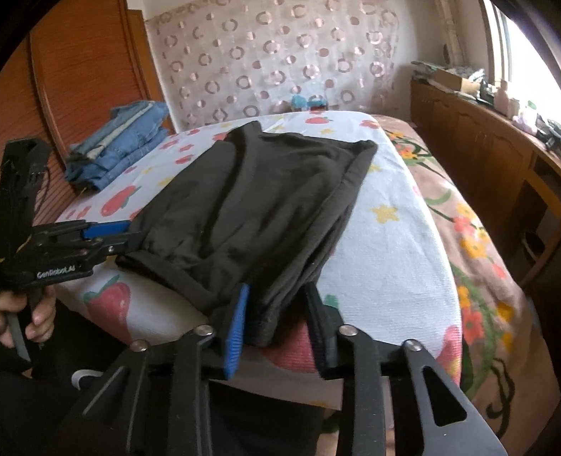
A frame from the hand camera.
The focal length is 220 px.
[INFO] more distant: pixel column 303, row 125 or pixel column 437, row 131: Pixel column 437, row 131.
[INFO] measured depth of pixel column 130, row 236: 16.2 centimeters.
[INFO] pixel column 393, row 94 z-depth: 156.9 centimeters.
